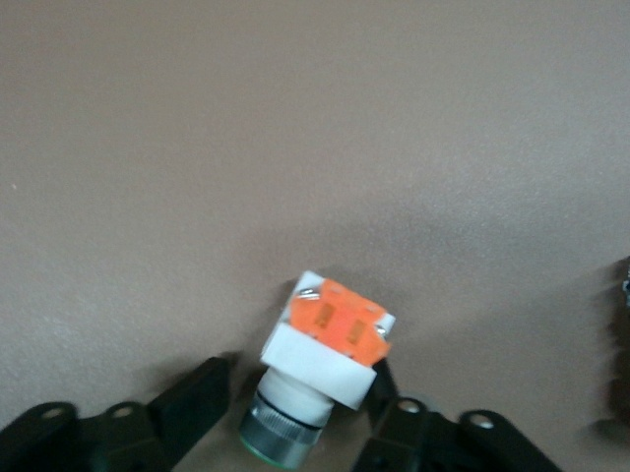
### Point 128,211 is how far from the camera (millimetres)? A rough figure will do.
154mm

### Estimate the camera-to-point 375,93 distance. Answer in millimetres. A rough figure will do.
172mm

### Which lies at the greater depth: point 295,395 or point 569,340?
point 569,340

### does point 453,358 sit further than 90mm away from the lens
yes

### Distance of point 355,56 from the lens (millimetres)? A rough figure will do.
174mm

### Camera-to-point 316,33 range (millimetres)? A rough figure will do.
174mm

